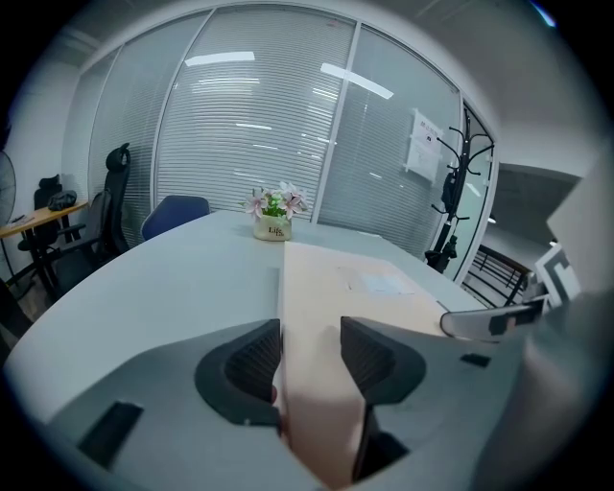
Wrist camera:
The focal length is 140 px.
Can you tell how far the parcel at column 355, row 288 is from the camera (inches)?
It's about 5.7in away.
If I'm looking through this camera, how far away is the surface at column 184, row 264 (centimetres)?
Estimated at 23.0cm.
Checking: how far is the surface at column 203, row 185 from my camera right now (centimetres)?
Depth: 68.1cm.
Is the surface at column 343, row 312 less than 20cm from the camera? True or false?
True
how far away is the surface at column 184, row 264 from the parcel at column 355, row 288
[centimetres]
approx 30.5cm
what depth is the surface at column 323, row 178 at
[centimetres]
It's about 75.2cm away.
